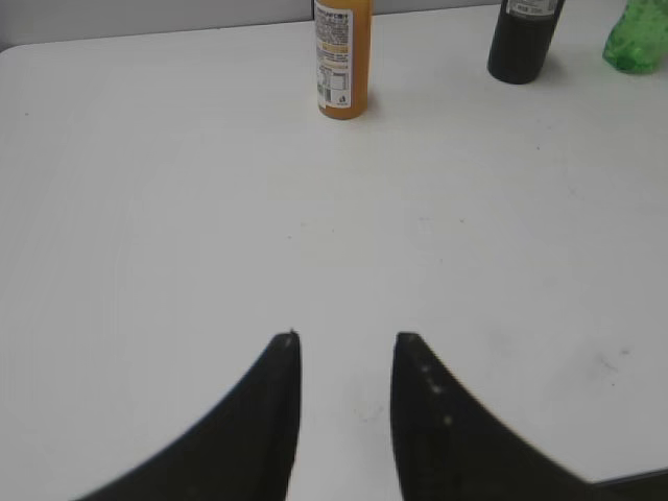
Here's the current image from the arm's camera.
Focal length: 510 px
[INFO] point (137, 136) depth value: 51cm
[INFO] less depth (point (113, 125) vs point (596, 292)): point (596, 292)
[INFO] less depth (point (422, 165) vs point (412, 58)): point (422, 165)
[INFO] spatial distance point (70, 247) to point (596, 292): 41cm
